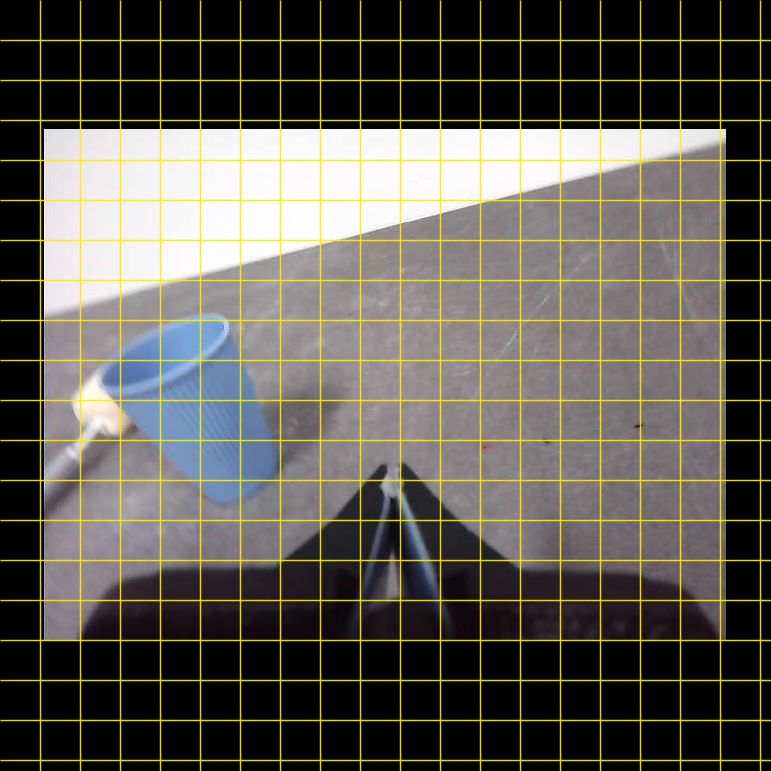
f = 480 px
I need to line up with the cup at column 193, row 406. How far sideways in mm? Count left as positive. 110
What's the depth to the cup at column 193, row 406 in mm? 265
